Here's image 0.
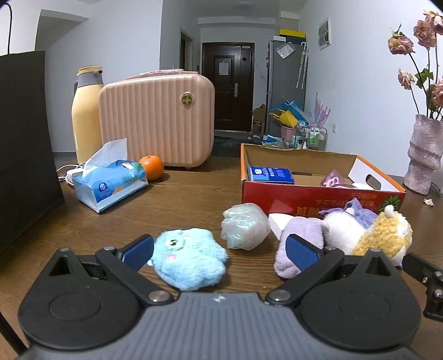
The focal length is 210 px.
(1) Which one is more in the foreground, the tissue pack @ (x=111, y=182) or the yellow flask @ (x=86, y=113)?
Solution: tissue pack
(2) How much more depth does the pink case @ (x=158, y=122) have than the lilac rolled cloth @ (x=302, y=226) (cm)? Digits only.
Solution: 22.8
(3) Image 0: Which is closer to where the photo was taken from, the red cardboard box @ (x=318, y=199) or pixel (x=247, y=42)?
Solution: red cardboard box @ (x=318, y=199)
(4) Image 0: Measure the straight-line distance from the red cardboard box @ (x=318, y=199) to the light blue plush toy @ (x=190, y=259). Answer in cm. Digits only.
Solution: 21.4
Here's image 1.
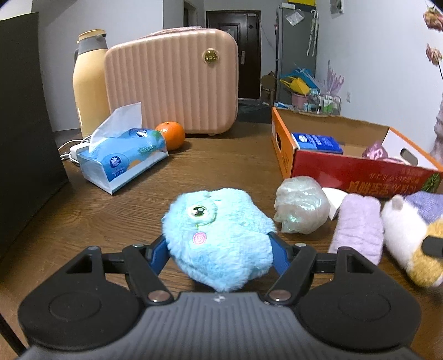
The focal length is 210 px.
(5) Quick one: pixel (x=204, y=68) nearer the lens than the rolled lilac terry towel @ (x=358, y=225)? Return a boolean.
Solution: false
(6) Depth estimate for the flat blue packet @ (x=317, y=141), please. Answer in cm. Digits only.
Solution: 28.5
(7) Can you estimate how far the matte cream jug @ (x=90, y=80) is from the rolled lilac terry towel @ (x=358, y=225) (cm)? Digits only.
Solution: 60.5
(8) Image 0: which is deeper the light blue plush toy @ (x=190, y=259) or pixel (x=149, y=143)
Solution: pixel (x=149, y=143)
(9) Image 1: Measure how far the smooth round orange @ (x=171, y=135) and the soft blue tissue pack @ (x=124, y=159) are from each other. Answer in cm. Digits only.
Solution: 12.0
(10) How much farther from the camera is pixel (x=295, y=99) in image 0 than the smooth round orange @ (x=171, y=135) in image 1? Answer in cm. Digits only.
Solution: 233.2
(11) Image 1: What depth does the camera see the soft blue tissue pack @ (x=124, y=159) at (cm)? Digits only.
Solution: 28.1
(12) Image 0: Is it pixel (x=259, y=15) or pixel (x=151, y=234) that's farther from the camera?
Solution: pixel (x=259, y=15)
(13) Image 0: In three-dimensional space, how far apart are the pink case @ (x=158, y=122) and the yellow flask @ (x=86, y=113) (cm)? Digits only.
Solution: 24.9
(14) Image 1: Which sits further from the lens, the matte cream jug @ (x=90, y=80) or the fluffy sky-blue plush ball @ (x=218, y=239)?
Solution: matte cream jug
